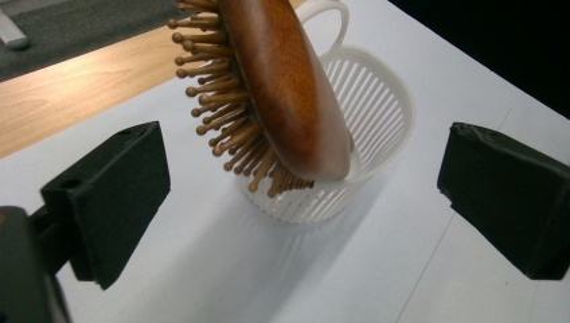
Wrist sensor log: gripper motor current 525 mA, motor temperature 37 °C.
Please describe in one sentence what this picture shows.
A wooden hairbrush with ball-tipped bristles rests over a white slatted plastic basket on a white surface, with two dark gripper fingers on either side.
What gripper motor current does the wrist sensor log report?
The reported gripper motor current is 525 mA.
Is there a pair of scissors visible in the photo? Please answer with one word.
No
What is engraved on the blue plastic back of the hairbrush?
The back of the hairbrush is not blue plastic but glossy brown wood, and no engraving is visible on it.
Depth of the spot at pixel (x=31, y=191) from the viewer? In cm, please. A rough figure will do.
Roughly 21 centimeters
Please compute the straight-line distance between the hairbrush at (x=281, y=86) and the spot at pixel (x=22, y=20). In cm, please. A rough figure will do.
Roughly 156 centimeters
